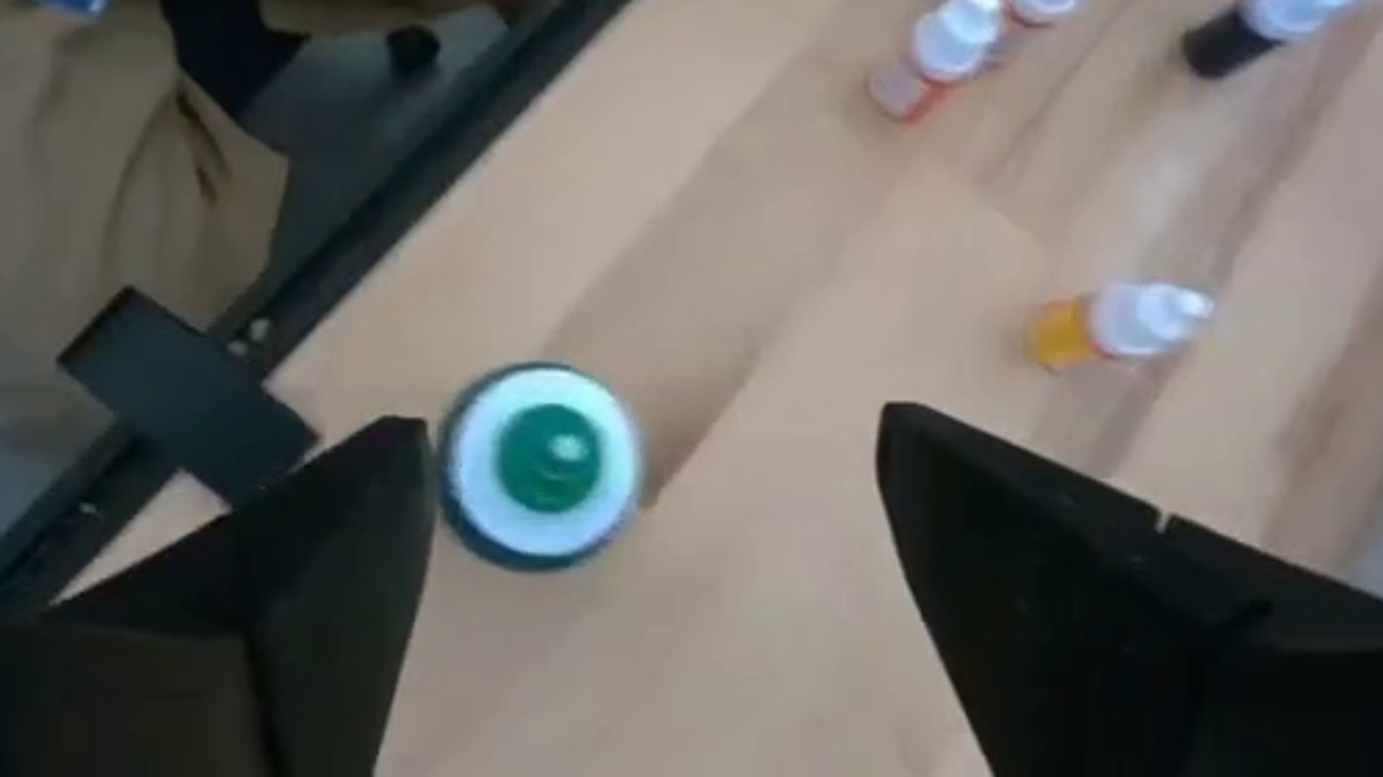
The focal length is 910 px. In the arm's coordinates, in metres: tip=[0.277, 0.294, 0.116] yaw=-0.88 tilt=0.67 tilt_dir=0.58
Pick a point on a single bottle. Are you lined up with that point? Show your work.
Single bottle: at (540, 463)
Where the gripper would land if it went straight down: (634, 457)
Offset right in the picture ≈ -0.014 m
Offset up in the picture ≈ -0.001 m
Picture right, in the arm's axes = (cos(yaw), sin(yaw)) = (cos(-0.88), sin(-0.88)) = (0.637, -0.771)
Picture up, in the arm's axes = (-sin(yaw), cos(yaw)) = (0.771, 0.637)
Move = offset right · picture right + offset up · picture up = -0.014 · (0.637, -0.771) + (-0.001) · (0.771, 0.637) = (-0.010, 0.010) m
Goal = tip + move = (0.277, 0.294) + (-0.010, 0.010) = (0.267, 0.304) m
Distance to move = √((-0.010)² + 0.010²) = 0.014 m
Lined up (within 0.02 m)? 0.014 < 0.02, so yes
